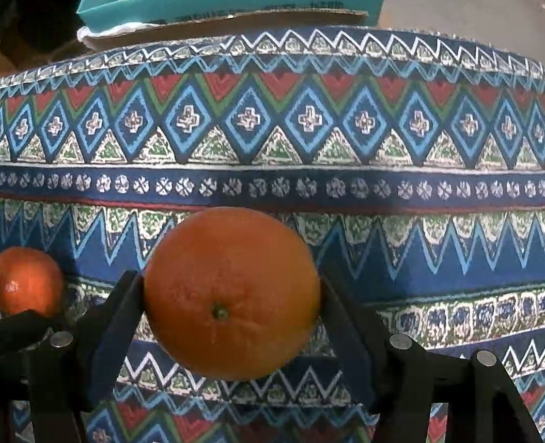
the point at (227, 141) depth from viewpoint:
7.2 inches
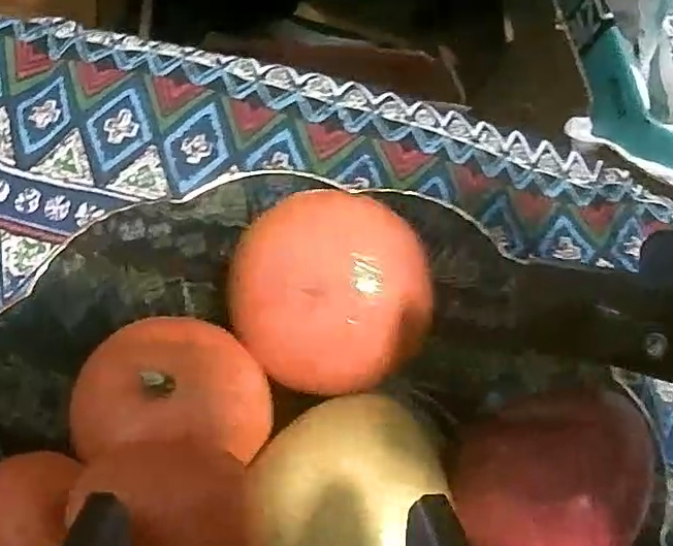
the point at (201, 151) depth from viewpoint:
10.3 inches
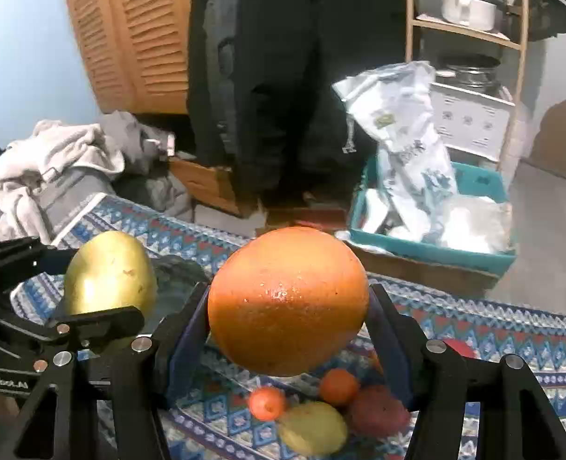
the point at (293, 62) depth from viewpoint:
19.2 inches
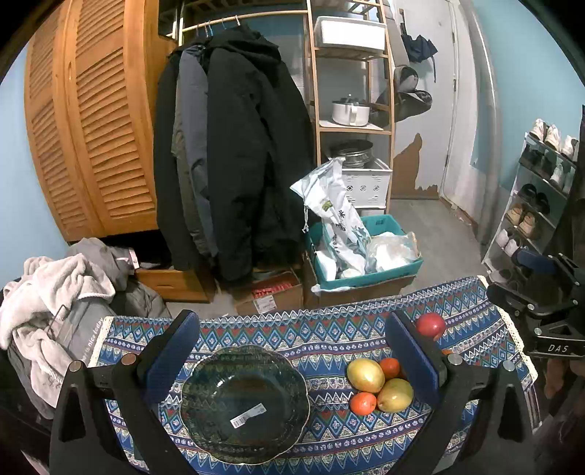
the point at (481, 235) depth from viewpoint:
47.3 inches
